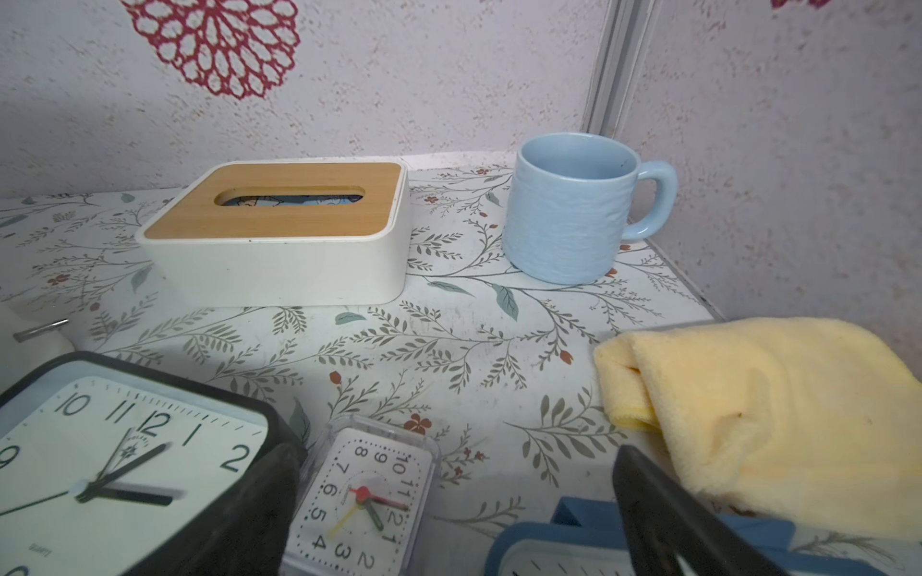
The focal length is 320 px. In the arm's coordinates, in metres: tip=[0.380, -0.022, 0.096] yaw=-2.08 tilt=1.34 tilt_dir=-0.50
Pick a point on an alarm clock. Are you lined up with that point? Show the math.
Alarm clock: pixel (142, 459)
Where the gripper would land if it went straight down: (461, 550)
Error right in the image ≈ -0.146 m
Error up in the image ≈ 0.024 m
Image right, in the arm's axes = (cos(yaw), sin(yaw)) = (cos(-2.08), sin(-2.08)) = (-0.487, -0.873)
Image up, in the arm's axes = (-sin(yaw), cos(yaw)) = (0.873, -0.487)
Move = error right × image right + error up × image up = -0.146 × (-0.487, -0.873) + 0.024 × (0.873, -0.487) = (0.092, 0.116) m
Target = tip + move = (0.380, -0.022) + (0.092, 0.116) = (0.472, 0.094) m
Distance to move = √(0.092² + 0.116²) = 0.148 m
Lined up (within 0.02 m)? 0.148 ≥ 0.02, so no
